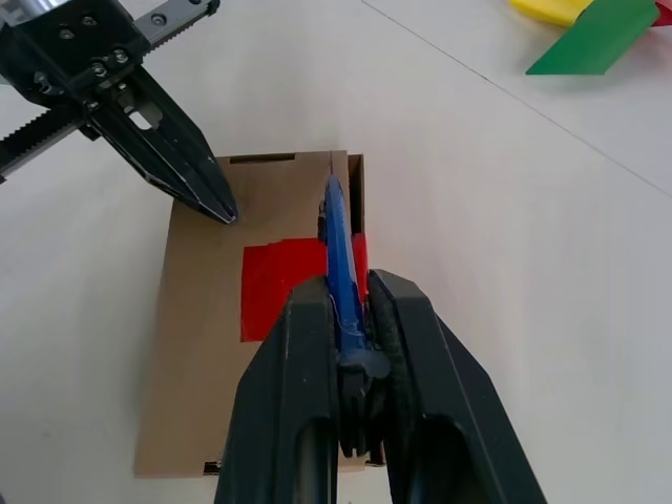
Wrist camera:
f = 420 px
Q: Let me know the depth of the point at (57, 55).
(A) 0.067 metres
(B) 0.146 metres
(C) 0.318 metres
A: B
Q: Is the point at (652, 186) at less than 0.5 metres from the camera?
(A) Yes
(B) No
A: A
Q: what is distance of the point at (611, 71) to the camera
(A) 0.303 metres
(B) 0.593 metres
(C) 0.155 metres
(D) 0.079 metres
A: A
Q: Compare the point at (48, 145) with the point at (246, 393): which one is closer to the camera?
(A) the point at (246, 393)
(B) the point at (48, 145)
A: A
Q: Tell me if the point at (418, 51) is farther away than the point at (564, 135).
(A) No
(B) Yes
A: B
